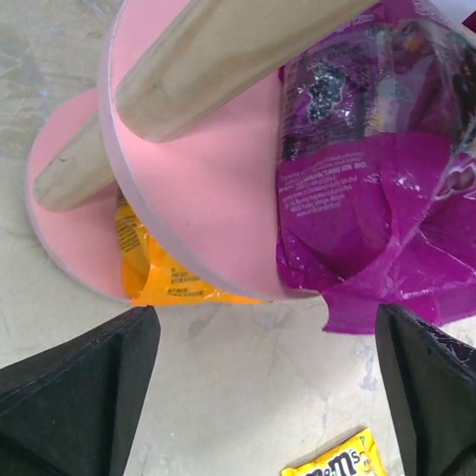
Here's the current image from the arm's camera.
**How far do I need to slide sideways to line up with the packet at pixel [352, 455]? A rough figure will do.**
Right by 3 inches.

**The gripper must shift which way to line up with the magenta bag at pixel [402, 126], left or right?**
Right.

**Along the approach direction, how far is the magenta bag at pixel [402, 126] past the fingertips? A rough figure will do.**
3 inches.

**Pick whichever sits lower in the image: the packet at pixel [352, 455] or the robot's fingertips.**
The packet at pixel [352, 455].

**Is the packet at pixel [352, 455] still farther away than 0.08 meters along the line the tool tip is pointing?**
No.

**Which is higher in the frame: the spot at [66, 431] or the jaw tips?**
The jaw tips.

